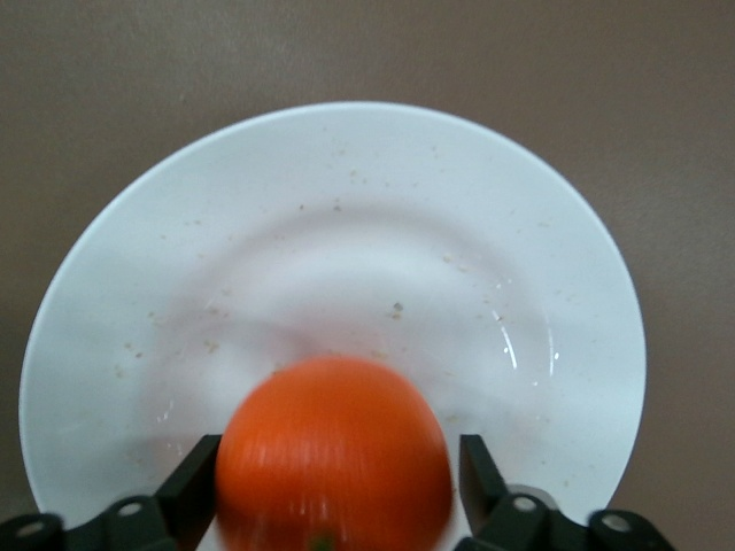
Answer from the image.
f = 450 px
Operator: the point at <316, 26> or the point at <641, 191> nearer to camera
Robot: point at <316, 26>
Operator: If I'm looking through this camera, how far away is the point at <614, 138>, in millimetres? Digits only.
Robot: 188
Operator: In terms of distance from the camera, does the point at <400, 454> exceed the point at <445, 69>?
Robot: No
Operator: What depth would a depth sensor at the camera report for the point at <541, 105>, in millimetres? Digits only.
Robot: 179
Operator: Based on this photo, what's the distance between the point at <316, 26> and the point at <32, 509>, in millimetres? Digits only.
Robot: 227
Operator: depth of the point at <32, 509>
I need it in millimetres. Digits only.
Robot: 185
